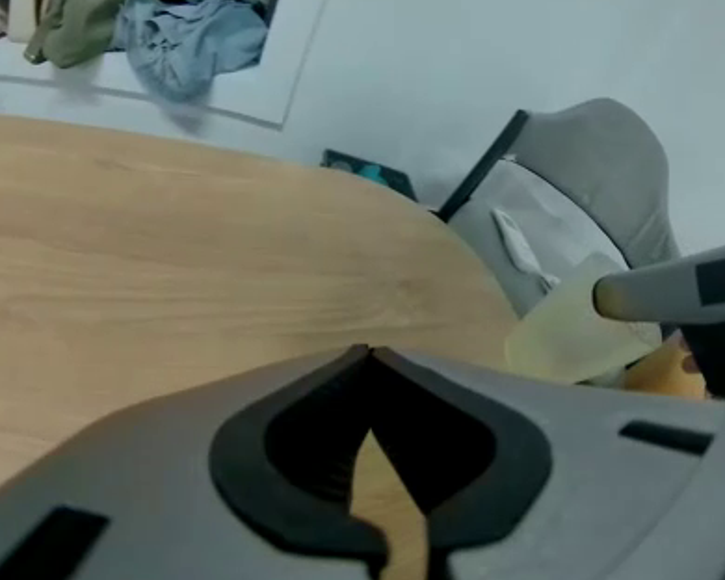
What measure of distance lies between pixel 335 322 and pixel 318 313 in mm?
16

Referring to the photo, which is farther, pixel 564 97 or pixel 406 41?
pixel 564 97

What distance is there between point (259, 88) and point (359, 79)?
0.26 metres

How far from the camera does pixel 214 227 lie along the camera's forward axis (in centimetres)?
22.8

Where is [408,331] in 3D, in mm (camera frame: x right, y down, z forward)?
(41, 39, 261)

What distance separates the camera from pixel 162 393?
157mm

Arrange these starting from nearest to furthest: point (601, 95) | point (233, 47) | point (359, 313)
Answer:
point (359, 313) < point (233, 47) < point (601, 95)

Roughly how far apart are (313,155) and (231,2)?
0.51m

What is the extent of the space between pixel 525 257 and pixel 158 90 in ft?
2.66

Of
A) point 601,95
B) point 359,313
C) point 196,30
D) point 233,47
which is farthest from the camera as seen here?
point 601,95

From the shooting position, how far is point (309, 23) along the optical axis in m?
0.43

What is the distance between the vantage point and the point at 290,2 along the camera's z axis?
37.9cm

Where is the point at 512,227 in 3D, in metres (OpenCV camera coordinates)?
(0.272, -0.102, 0.465)

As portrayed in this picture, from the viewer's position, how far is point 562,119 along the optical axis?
46.9 centimetres

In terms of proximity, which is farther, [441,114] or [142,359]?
[441,114]

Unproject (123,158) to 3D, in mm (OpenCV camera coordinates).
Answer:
(-244, -115, 212)

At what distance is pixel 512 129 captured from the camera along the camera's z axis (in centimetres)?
37.0

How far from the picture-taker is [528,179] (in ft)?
3.00

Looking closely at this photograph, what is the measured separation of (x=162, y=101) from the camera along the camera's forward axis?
1.655ft

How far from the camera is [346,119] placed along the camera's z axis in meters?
0.67

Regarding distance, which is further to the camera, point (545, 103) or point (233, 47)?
point (545, 103)

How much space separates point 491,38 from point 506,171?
0.57 m

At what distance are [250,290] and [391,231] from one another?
0.585 ft
